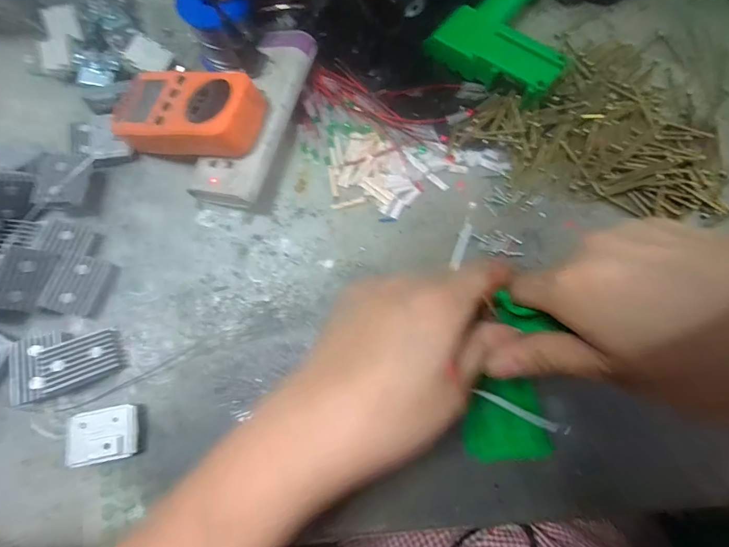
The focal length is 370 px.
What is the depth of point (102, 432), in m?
0.254
